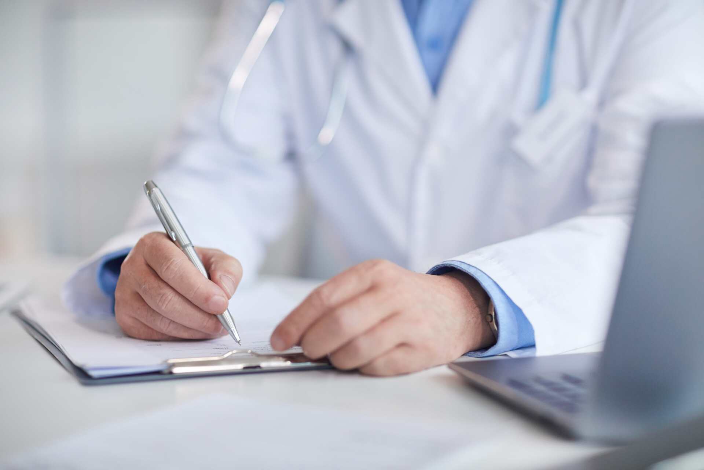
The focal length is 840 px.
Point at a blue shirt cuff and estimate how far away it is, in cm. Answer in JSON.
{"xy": [502, 310], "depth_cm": 57.0}
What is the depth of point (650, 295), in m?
0.411
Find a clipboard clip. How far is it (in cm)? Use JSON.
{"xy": [238, 362], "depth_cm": 53.0}
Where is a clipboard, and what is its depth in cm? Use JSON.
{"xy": [186, 365], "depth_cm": 52.1}
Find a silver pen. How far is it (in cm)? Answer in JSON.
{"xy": [184, 243], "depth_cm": 61.2}
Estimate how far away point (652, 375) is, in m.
0.428
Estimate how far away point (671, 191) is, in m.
0.396
